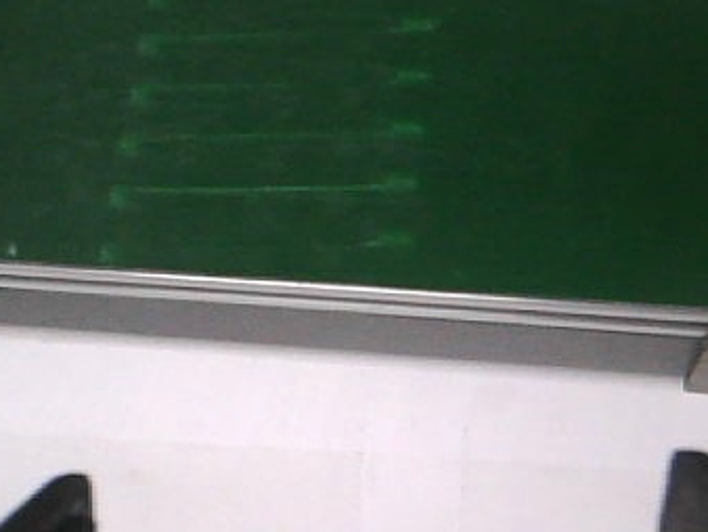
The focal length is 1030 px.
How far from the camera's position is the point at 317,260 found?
0.851 ft

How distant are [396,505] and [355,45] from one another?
132 millimetres

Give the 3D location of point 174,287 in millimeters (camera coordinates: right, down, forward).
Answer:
(-47, 6, 270)

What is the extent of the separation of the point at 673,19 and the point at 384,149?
3.19 inches

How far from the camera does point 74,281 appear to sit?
0.277 meters

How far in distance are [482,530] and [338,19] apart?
0.149m

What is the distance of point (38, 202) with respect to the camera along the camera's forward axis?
277mm

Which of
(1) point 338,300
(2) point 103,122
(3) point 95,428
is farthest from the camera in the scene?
(3) point 95,428

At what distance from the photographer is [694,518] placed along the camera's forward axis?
4.14 inches

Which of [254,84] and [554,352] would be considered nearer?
[254,84]

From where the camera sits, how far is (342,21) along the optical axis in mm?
279

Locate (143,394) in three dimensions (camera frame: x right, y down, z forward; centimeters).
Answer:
(-6.7, 4.1, 32.8)

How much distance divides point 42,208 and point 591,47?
15.0 centimetres

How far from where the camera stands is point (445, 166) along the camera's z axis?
0.859ft

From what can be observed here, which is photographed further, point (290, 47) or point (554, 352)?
point (554, 352)

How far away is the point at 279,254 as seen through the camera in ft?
0.858

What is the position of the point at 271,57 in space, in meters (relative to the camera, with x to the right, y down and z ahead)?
(-0.022, -0.056, 0.279)

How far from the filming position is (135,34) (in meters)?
0.289

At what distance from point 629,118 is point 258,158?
3.75 inches

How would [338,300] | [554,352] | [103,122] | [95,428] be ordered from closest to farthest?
[338,300] < [103,122] < [554,352] < [95,428]

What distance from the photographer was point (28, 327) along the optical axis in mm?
345

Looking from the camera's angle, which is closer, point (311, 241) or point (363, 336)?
point (311, 241)
